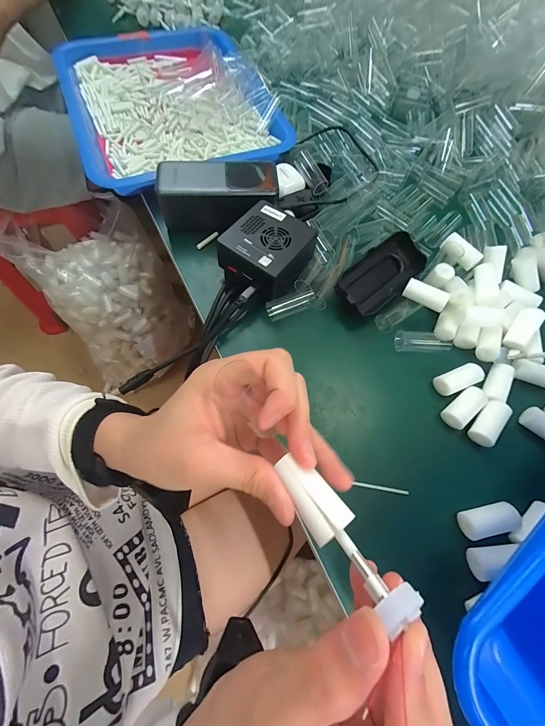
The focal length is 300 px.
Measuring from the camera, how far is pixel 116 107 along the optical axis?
413mm

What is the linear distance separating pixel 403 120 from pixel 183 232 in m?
0.39

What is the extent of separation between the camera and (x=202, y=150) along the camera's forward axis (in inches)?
14.98

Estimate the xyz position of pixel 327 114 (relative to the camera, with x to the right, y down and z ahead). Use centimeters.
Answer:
(8.3, -37.6, 44.7)

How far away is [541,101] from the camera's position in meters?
0.42

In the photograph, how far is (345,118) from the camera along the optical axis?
1.460 feet

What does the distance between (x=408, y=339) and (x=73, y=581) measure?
1.275 ft

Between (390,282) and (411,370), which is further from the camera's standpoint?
(390,282)

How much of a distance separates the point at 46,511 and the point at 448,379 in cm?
38.5

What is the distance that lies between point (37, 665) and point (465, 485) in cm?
38.0

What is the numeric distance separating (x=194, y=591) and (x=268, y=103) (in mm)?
627

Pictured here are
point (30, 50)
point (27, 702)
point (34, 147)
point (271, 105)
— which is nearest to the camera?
point (27, 702)

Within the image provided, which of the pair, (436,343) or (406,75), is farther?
(406,75)

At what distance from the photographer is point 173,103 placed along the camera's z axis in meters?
0.43

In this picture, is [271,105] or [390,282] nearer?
[390,282]

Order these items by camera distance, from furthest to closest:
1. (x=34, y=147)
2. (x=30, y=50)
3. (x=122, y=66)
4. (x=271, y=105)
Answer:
(x=34, y=147) → (x=30, y=50) → (x=122, y=66) → (x=271, y=105)

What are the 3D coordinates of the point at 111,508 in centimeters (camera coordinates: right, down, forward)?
(-17.9, 16.2, 32.9)

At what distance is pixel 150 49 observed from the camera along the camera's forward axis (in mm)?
465

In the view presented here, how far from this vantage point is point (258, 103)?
1.319ft

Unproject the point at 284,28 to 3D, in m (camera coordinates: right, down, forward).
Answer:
(0.021, -0.584, 0.516)

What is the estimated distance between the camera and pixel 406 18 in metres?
0.50

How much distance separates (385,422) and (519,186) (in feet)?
1.26

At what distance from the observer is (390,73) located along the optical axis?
0.48 m
